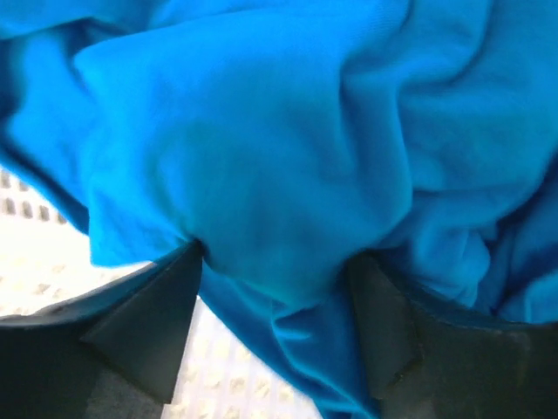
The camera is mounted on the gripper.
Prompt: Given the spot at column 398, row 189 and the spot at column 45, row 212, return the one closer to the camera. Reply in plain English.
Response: Pretty sure it's the spot at column 398, row 189.

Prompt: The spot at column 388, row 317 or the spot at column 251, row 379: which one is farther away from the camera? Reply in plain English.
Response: The spot at column 251, row 379, by depth.

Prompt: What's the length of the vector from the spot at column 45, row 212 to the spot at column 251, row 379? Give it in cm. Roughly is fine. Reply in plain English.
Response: Close to 16cm.

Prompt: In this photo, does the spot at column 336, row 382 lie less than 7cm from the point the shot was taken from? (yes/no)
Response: No

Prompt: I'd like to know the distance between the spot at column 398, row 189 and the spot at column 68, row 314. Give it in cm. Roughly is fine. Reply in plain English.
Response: Straight line: 9cm.

